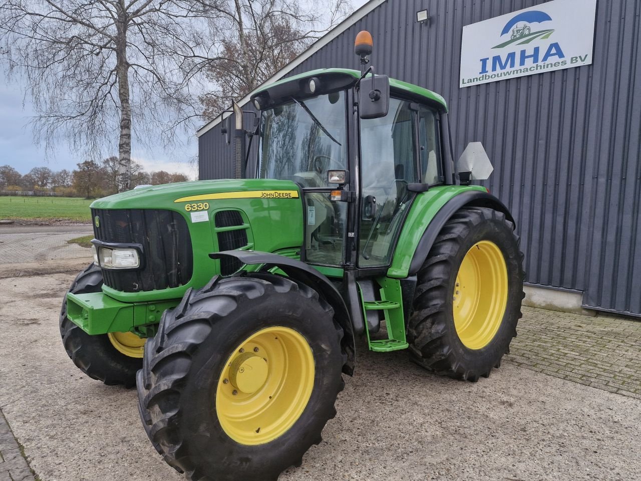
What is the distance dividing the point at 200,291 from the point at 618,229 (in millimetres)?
5117

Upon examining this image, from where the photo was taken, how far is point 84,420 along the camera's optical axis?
116 inches

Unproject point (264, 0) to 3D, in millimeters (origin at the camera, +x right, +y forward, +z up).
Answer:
(-2152, 17234, 9255)

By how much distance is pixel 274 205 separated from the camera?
302cm

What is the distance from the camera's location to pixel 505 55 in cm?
614

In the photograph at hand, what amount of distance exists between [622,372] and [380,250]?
7.78 feet

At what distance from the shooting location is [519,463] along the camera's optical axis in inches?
97.1

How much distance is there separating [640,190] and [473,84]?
2619 mm

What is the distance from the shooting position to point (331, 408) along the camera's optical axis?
8.20 feet

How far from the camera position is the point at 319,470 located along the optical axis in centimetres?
241

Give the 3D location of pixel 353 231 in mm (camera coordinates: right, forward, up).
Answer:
(231, 3107, 64)

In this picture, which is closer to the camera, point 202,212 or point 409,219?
point 202,212

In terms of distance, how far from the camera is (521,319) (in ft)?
17.8

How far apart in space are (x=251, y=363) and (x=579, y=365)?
3.09 metres

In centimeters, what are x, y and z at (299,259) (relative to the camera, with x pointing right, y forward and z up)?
(-15, 323, -14)

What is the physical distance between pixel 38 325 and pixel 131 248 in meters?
3.42

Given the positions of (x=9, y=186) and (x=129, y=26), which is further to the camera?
(x=9, y=186)

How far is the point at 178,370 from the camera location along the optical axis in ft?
6.72

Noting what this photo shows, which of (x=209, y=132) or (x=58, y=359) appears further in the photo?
(x=209, y=132)

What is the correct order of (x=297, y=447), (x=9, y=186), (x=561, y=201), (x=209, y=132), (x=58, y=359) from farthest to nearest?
1. (x=9, y=186)
2. (x=209, y=132)
3. (x=561, y=201)
4. (x=58, y=359)
5. (x=297, y=447)

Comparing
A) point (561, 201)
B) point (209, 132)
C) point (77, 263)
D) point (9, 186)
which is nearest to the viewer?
point (561, 201)

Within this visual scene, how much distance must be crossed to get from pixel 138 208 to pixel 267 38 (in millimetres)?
17696

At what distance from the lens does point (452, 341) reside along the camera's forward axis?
330cm
